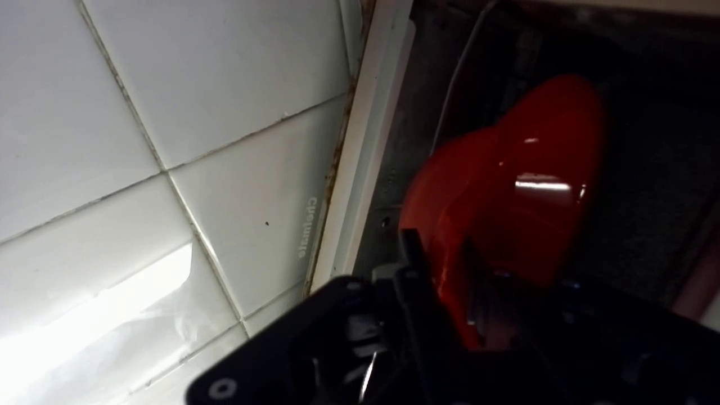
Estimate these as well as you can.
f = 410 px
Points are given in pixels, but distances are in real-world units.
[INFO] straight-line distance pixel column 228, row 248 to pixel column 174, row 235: 3 cm
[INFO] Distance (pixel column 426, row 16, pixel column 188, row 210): 16 cm
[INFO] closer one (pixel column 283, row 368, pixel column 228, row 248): Pixel column 283, row 368
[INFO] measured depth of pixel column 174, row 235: 21 cm
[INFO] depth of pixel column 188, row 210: 21 cm
